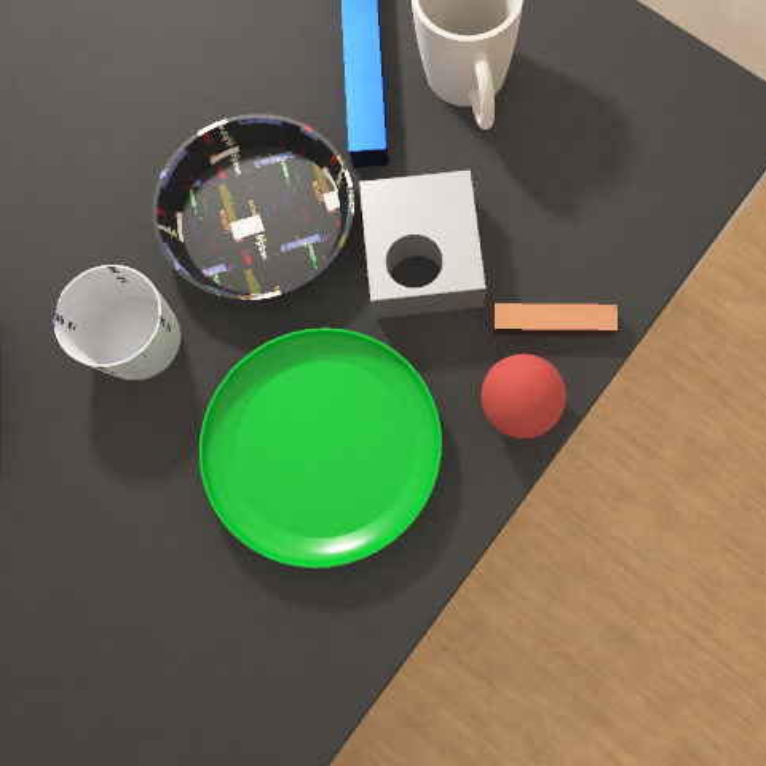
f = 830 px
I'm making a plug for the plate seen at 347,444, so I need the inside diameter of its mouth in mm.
about 160 millimetres

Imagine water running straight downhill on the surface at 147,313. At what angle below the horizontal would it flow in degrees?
about 0°

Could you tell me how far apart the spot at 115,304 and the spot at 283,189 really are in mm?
about 147 millimetres

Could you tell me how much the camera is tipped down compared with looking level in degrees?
about 75°

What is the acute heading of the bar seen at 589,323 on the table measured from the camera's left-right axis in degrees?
about 2°

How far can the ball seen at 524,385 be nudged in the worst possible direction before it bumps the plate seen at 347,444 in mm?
about 31 millimetres

